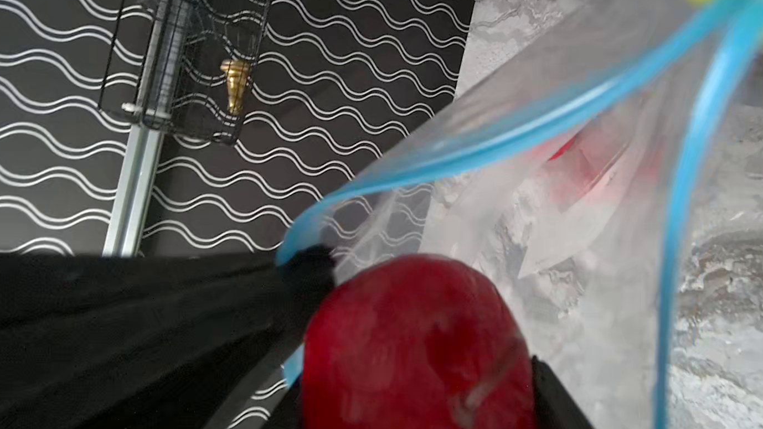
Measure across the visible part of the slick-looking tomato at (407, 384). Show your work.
Physical size ≈ 4.9 cm
Edges: (302, 384), (532, 384)
Size in pixels = 532 - 302 = 230 px
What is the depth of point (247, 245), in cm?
54.3
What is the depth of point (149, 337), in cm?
7.1
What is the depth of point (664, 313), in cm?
22.9
